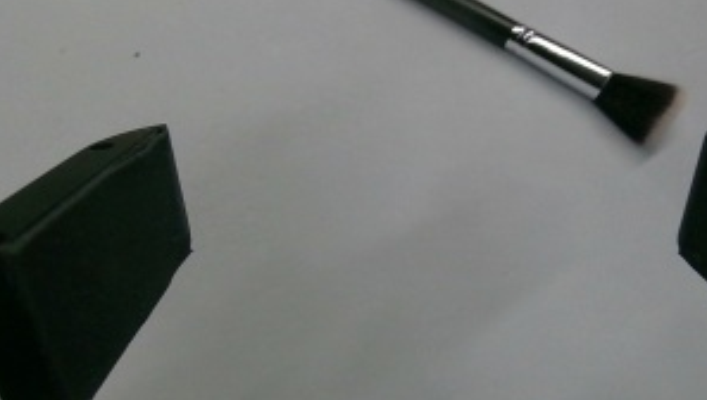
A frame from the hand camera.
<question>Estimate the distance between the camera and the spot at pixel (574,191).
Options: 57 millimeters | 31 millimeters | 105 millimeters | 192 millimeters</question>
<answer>192 millimeters</answer>
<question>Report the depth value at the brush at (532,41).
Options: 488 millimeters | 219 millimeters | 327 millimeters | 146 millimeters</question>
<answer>219 millimeters</answer>
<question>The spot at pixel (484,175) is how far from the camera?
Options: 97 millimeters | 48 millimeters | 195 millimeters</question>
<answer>195 millimeters</answer>
